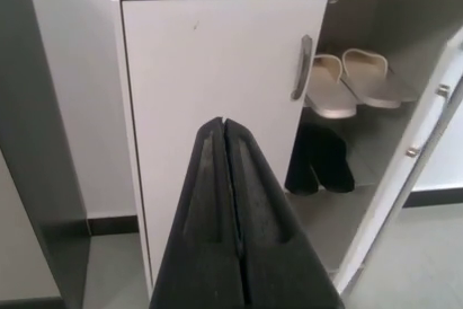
Question: so where's the black slipper relative to the camera? x, y, z please, in cm, axes x right, y down, z forward.
Answer: 31.1, -0.7, 85.3

